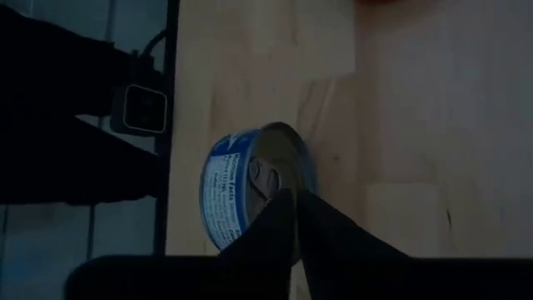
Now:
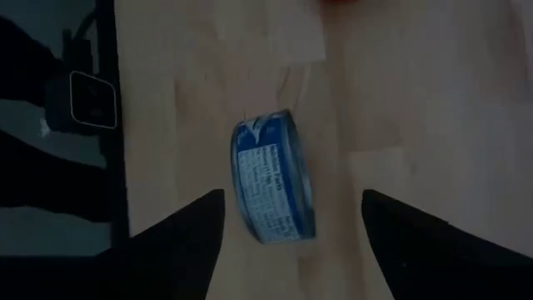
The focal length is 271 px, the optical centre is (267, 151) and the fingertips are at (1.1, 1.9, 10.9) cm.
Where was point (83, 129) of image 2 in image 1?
[138, 132]
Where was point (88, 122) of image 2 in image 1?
[140, 128]
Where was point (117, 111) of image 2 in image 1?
[167, 117]
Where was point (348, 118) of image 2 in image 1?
[372, 142]
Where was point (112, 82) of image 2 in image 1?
[166, 91]
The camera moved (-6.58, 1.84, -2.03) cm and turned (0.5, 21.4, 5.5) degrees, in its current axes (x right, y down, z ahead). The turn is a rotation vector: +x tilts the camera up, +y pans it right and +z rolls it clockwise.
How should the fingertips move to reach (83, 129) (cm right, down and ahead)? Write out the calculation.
Same point in image 1: (138, 132)
Lens distortion: small
Without the rotation = (138, 132) rotated by (-0.5, -21.4, -5.5) degrees = (-24, 151)
Parallax in x = -24 - 83 = -107 px
Pixels from centre = -24 - 267 = -291 px
Depth = (focal length * move right - pixels from centre * move ahead) / parallax = (271 * (-6.58) - (-291) * (-2.03)) / (-107) = (-1783.18 - 590.73) / (-107) = -2373.91 / (-107) = 22.2 cm
Right of the camera ≈ -15.3 cm
Down from the camera ≈ -1.8 cm
From the fingertips = (right, down, depth) - fingertips = (-15.3, -1.8, 22.2) - (1.1, 1.9, 10.9) = (-16.4, -3.7, 11.3) cm
Is that point where the fingertips would close? no
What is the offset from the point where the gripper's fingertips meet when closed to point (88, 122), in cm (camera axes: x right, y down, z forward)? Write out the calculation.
Same point in image 1: (140, 128)
Lens distortion: small
Without the rotation = (140, 128) rotated by (-0.5, -21.4, -5.5) degrees = (-21, 146)
Parallax in x = -21 - 88 = -109 px
Pixels from centre = -21 - 267 = -288 px
Depth = (focal length * move right - pixels from centre * move ahead) / parallax = (271 * (-6.58) - (-288) * (-2.03)) / (-109) = (-1783.18 - 584.64) / (-109) = -2367.82 / (-109) = 21.7 cm
Right of the camera ≈ -14.5 cm
Down from the camera ≈ -2.3 cm
From the fingertips = (right, down, depth) - fingertips = (-14.5, -2.3, 21.7) - (1.1, 1.9, 10.9) = (-15.6, -4.2, 10.8) cm
Is that point where the fingertips would close? no
